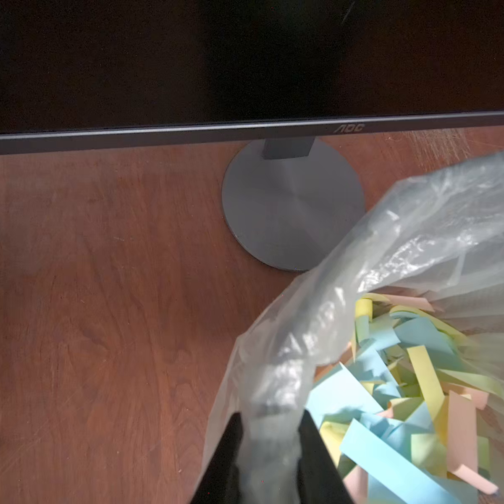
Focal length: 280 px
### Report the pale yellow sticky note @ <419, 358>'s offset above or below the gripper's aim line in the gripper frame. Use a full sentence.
In the end effector's frame, the vertical correction needed to align with the pale yellow sticky note @ <419, 358> is 5 cm down.

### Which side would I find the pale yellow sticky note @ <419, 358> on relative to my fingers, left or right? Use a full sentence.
To line up with the pale yellow sticky note @ <419, 358>, the gripper must shift right.

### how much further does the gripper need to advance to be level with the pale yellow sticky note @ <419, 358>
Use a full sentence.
The along-axis distance from the fingertips to the pale yellow sticky note @ <419, 358> works out to 8 cm.

